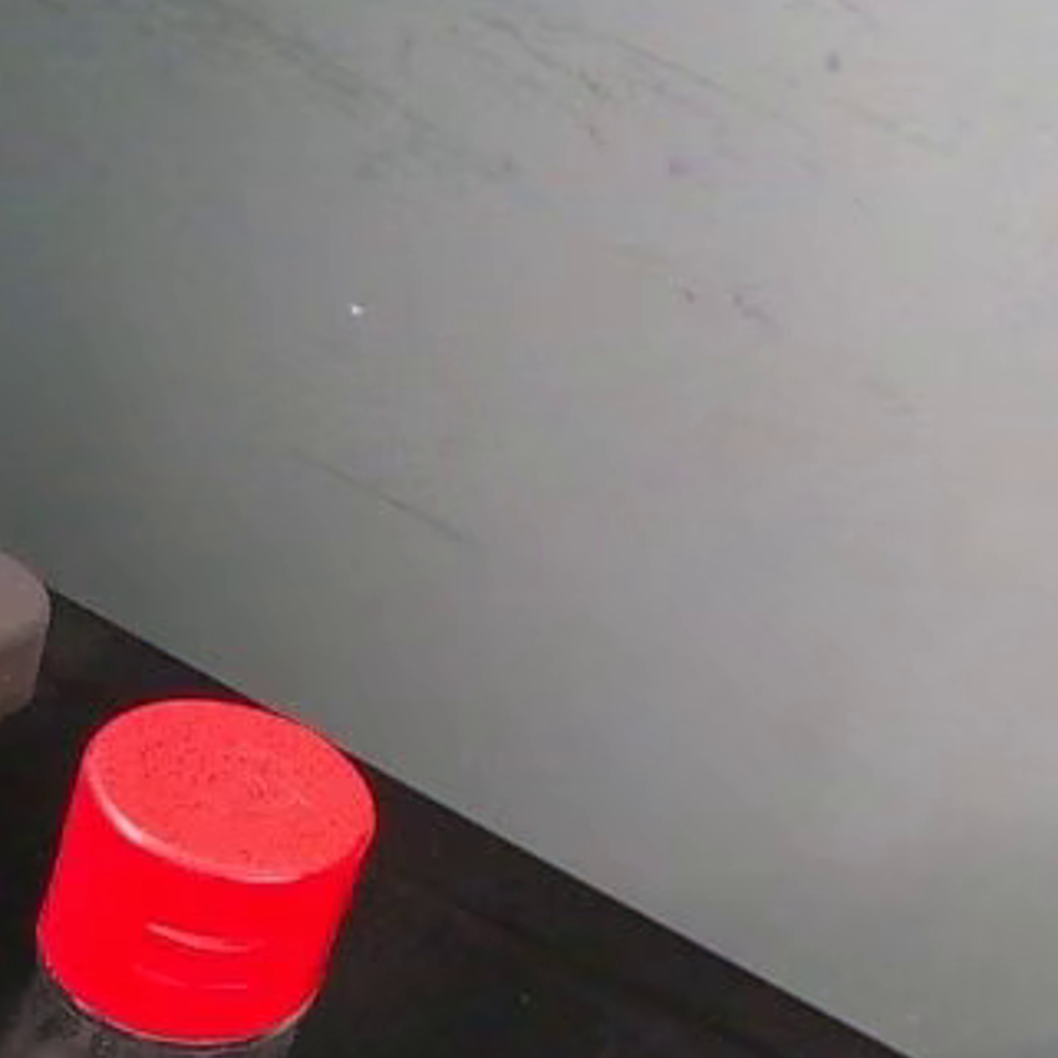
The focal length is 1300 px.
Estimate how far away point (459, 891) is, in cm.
39.8
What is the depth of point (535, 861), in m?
0.427
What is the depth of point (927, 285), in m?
0.607
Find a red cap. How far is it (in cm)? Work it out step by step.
Location: (219, 828)
Opposite edges: (162, 1036), (251, 709)
Size in the image = √((251 - 162)² + (1036 - 709)²) = 339 px
Physical size ≈ 3.4 cm
Distance = focal length · physical size / size in the image = 1300 · 3.4 / 339 = 13.0 cm
